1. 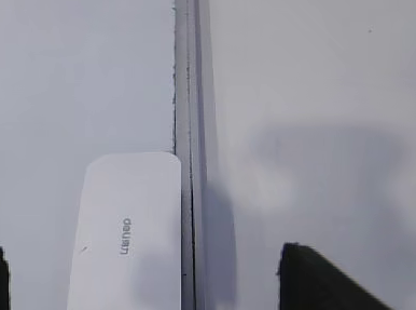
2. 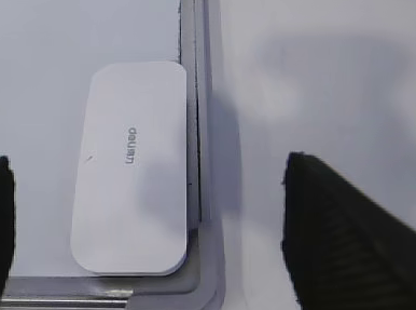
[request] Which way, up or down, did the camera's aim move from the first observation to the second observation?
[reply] Down.
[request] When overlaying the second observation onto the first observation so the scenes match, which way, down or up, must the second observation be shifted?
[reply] Down.
